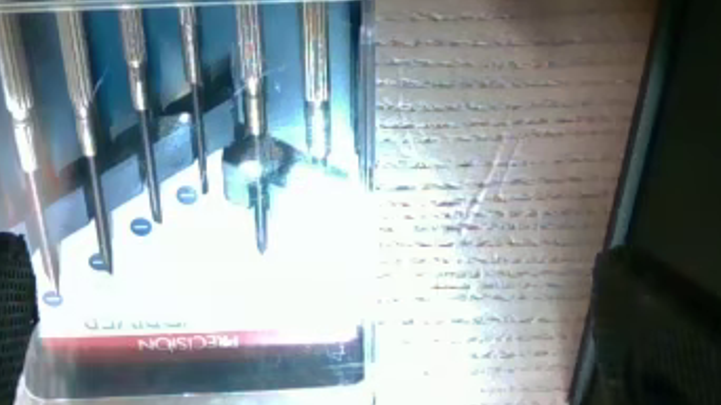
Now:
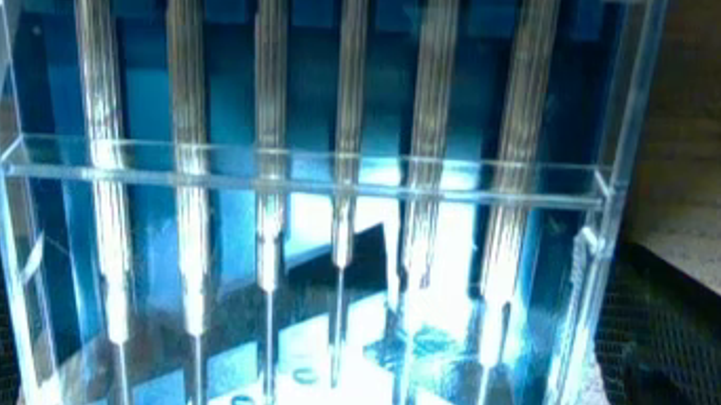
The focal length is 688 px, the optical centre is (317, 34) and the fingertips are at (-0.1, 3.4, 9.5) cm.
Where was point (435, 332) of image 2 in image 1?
[274, 135]
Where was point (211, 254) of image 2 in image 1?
[94, 84]
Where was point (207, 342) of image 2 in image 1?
[99, 162]
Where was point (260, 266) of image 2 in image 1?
[131, 90]
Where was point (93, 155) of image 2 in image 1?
out of view
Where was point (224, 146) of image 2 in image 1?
out of view
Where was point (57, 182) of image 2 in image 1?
out of view
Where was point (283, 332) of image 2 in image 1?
[156, 148]
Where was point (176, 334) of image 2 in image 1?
[75, 160]
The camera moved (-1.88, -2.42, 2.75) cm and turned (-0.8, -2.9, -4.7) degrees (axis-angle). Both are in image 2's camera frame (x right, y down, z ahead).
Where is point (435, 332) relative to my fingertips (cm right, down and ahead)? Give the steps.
In image 1: (274, 135)
Lens distortion: small
Corrected for the turn = (274, 135) rotated by (0.8, 2.9, 4.7) degrees = (301, 123)
Shift in y = 123 - 332 = -209 px
Pixels from centre = 123 - 34 = 89 px
Depth = (focal length · move down - pixels from centre · move ahead) / shift = (688 · (-2.42) - 89 · 2.75) / (-209) = (-1664.96 - 244.75) / (-209) = -1909.71 / (-209) = 9.1 cm
Right of the camera = (x - centre x) · depth / focal length = (435 - 317) · 9.1 / 688 = 1.6 cm
Down from the camera = (y - centre y) · depth / focal length = (332 - 34) · 9.1 / 688 = 3.9 cm
From the fingertips = (right, down, depth) - fingertips = (1.6, 3.9, 9.1) - (-0.1, 3.4, 9.5) = (1.7, 0.5, -0.4) cm
If I closed now, would that point be between the fingertips? yes
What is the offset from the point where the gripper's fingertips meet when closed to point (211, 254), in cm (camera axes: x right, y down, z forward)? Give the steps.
In image 1: (94, 84)
Lens distortion: small
Corrected for the turn = (94, 84) rotated by (0.8, 2.9, 4.7) degrees = (129, 57)
Shift in y = 57 - 254 = -197 px
Pixels from centre = 57 - 34 = 23 px
Depth = (focal length · move down - pixels from centre · move ahead) / shift = (688 · (-2.42) - 23 · 2.75) / (-197) = (-1664.96 - 63.25) / (-197) = -1728.21 / (-197) = 8.8 cm
Right of the camera = (x - centre x) · depth / focal length = (211 - 317) · 8.8 / 688 = -1.4 cm
Down from the camera = (y - centre y) · depth / focal length = (254 - 34) · 8.8 / 688 = 2.8 cm
From the fingertips = (right, down, depth) - fingertips = (-1.4, 2.8, 8.8) - (-0.1, 3.4, 9.5) = (-1.3, -0.6, -0.7) cm
If I closed now, would that point be between the fingertips? yes
